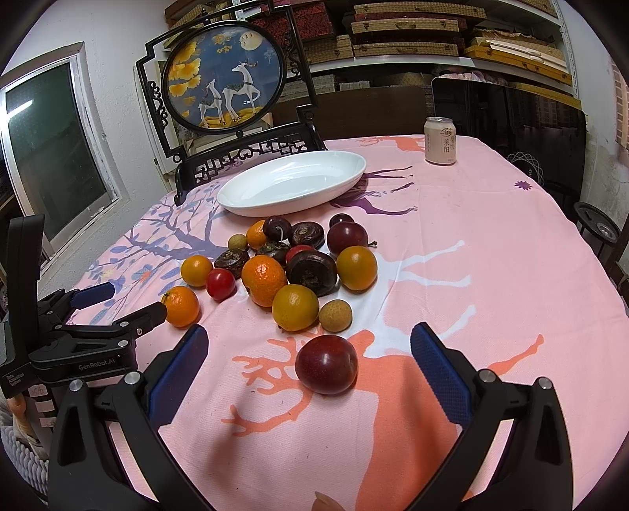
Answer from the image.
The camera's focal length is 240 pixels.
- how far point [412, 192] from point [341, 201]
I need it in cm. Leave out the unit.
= 10.7
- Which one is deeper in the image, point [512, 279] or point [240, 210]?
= point [240, 210]
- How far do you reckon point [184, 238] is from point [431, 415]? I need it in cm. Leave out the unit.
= 40.0
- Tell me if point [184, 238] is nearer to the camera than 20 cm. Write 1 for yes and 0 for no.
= 0
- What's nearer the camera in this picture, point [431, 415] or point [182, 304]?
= point [431, 415]
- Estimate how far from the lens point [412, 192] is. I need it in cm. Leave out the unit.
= 32.2
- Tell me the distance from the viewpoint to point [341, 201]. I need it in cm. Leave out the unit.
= 34.5
